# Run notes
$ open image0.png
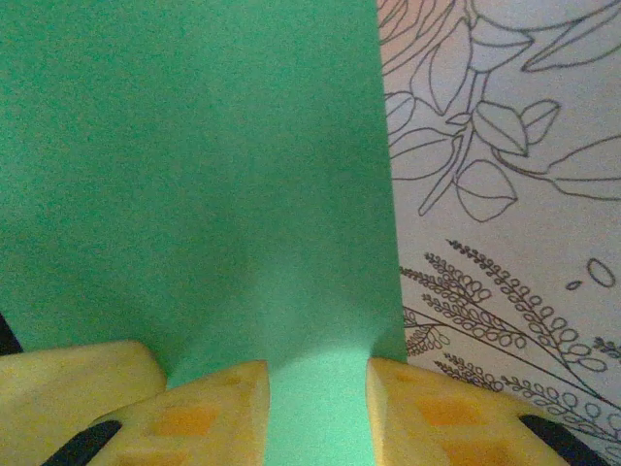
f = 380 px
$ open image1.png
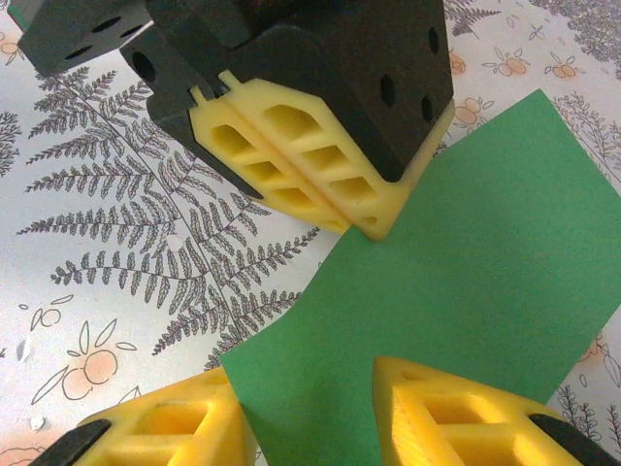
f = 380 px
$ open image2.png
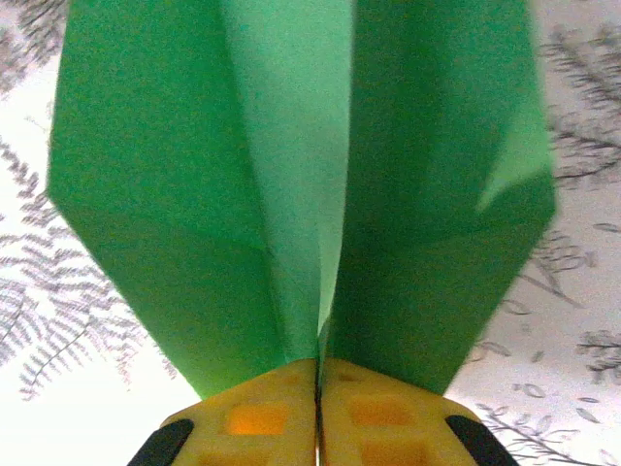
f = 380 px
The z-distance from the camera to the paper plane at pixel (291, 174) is 93 mm.
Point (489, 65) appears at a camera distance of 78 mm.
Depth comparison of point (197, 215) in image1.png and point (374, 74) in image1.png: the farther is point (197, 215) in image1.png.
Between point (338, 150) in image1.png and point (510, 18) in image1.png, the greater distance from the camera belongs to point (510, 18) in image1.png.
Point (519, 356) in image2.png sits 96 mm from the camera.
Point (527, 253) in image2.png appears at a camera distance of 87 mm.
